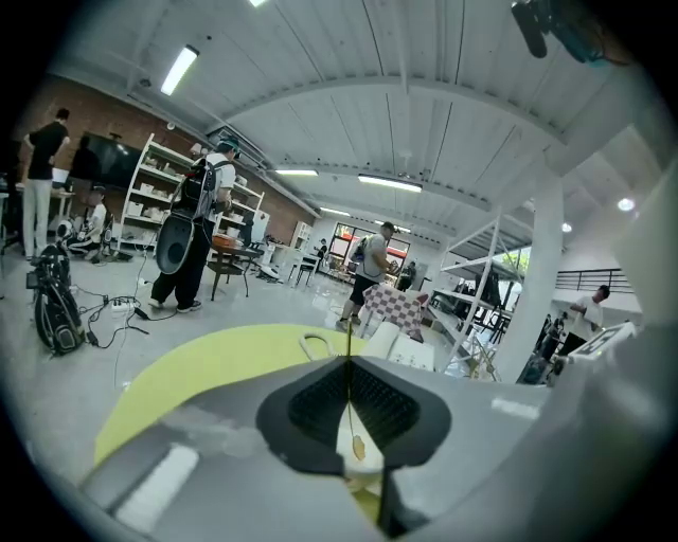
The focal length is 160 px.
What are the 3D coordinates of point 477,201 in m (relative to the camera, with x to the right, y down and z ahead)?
(2.347, -1.244, 2.142)

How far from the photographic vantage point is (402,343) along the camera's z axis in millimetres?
369

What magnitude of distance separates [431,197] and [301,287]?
3269mm

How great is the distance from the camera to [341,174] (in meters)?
2.955

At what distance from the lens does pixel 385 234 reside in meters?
2.040

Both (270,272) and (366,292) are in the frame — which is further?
(270,272)

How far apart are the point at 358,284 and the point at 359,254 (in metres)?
0.403

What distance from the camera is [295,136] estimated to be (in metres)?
2.278

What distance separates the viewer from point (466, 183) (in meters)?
1.970

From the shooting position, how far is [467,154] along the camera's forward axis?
144.7 centimetres

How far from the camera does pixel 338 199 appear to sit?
4441 mm

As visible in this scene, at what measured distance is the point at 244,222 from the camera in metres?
3.446

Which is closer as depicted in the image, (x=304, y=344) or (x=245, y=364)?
(x=245, y=364)

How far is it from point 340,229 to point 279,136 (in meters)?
2.771

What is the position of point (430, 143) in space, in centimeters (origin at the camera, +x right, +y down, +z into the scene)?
(116.7, -170.8, 159.4)

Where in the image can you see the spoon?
[357,448]

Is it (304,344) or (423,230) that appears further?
(423,230)

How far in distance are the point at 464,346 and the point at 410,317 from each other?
3.861 ft
